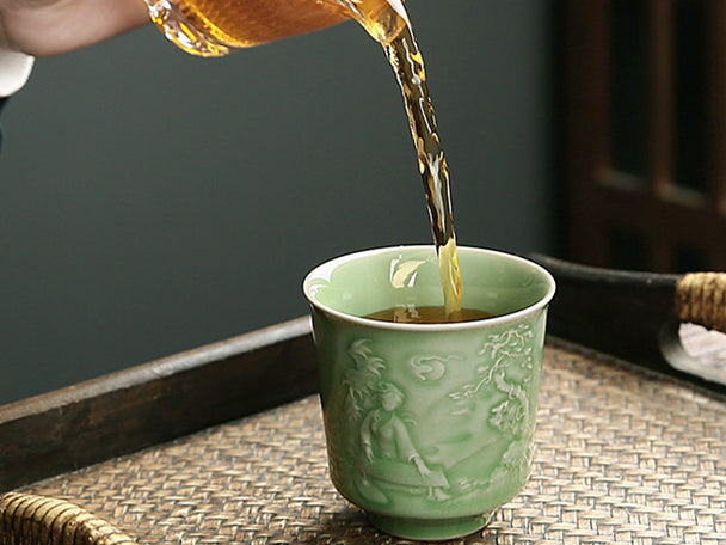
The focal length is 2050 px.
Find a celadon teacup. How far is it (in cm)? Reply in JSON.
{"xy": [428, 385], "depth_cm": 60.7}
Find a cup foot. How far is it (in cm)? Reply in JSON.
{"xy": [430, 526], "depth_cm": 63.0}
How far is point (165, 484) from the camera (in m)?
0.686
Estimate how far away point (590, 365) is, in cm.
76.6
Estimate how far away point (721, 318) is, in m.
0.738
